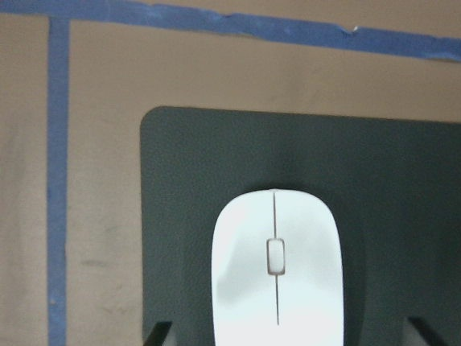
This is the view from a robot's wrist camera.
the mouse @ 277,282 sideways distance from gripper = Left by 0.4 centimetres
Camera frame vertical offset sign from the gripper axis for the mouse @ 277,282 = Up
